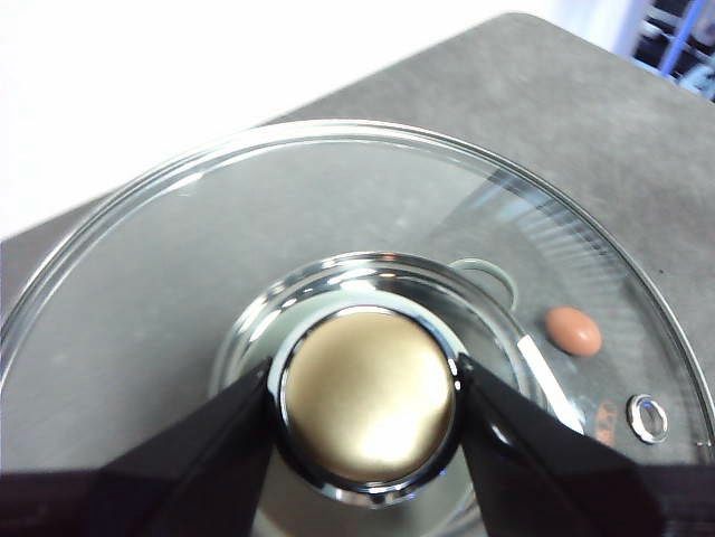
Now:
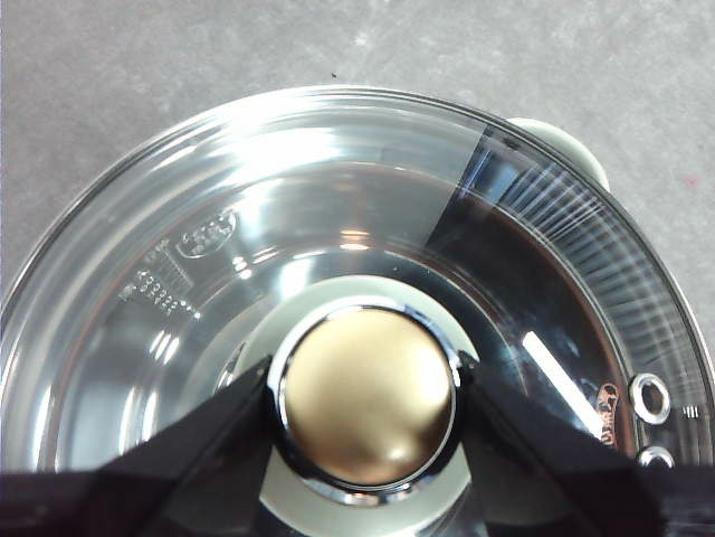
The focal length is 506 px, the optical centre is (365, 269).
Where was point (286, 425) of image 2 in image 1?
moved
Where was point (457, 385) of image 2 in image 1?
moved
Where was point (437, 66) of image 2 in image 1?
[446, 237]
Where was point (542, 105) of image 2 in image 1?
[513, 261]
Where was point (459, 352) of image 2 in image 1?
moved
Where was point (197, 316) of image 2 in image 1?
hidden
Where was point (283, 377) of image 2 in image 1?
moved
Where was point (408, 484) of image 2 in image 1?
moved
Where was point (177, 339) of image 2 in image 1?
hidden
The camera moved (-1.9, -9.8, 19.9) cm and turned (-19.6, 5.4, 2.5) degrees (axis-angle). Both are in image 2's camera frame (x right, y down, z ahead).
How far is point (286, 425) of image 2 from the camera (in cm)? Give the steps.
Same point in image 1: it moved, so can't triangulate
Depth by eye ≈ 10.4 cm
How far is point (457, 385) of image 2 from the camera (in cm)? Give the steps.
Same point in image 1: it moved, so can't triangulate
Depth by eye ≈ 11.3 cm
